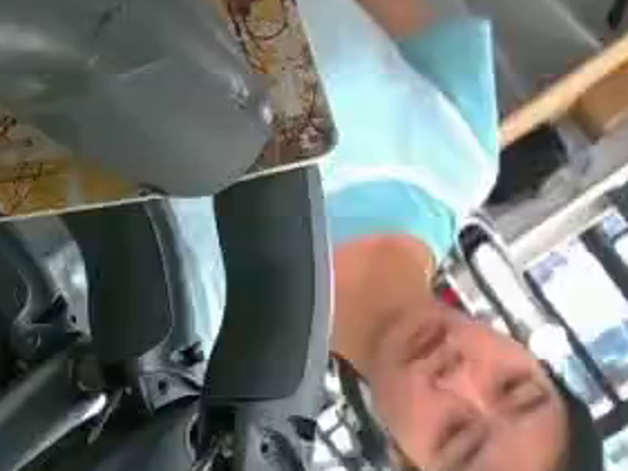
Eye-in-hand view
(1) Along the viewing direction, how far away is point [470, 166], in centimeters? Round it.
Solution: ~93 cm
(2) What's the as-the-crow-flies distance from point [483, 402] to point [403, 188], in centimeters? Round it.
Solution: ~21 cm
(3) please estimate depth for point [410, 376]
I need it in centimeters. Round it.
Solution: ~84 cm
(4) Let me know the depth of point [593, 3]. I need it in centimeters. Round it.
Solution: ~293 cm
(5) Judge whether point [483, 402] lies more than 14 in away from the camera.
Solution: yes
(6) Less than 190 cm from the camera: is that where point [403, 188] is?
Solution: yes
